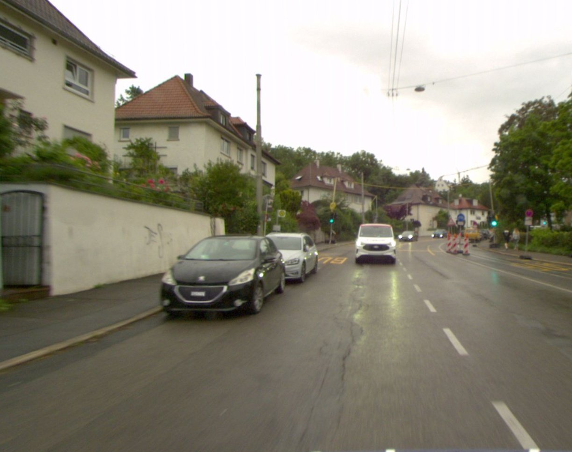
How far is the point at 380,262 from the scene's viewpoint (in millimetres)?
21251

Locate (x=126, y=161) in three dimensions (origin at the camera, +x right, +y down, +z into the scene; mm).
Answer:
(-10185, -4378, 33182)

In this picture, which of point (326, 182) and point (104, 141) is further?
point (326, 182)

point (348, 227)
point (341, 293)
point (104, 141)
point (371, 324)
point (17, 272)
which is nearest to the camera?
point (371, 324)

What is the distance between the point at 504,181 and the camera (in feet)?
108

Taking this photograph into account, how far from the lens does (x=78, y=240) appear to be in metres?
11.0

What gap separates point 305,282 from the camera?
1376cm

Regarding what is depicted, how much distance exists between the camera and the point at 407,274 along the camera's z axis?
15446mm

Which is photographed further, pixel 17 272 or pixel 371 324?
pixel 17 272

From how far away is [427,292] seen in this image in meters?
10.9

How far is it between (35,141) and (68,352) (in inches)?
576

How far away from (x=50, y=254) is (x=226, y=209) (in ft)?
45.3

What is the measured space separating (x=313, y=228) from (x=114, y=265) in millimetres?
25605

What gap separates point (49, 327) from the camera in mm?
8160

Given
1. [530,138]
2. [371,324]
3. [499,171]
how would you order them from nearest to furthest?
[371,324], [530,138], [499,171]

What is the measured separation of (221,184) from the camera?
83.9ft

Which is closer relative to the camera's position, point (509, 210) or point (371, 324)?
point (371, 324)

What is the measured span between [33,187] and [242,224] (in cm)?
1360

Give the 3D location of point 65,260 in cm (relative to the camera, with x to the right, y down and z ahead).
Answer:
(-443, 76, 1057)

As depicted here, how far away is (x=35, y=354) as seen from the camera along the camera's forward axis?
6525 millimetres

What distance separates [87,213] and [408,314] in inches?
308

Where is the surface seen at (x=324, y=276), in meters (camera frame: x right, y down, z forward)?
(1.55, 1.83, 15.43)

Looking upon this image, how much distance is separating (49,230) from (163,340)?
14.6 feet
